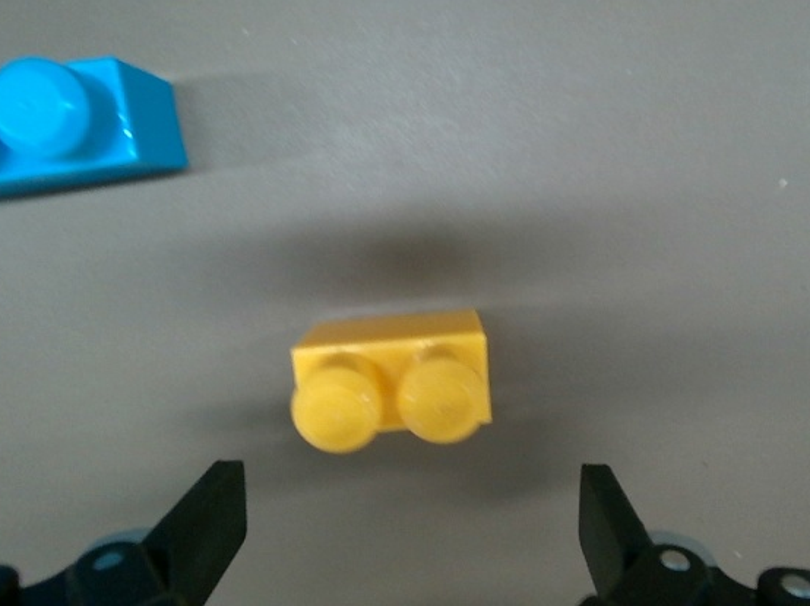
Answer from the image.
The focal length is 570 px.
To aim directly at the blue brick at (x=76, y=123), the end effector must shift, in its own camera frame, up.
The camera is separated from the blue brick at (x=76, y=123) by 151 millimetres.
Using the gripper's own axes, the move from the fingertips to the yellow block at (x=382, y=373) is 12 millimetres to the left, 25 millimetres up and 20 millimetres forward.
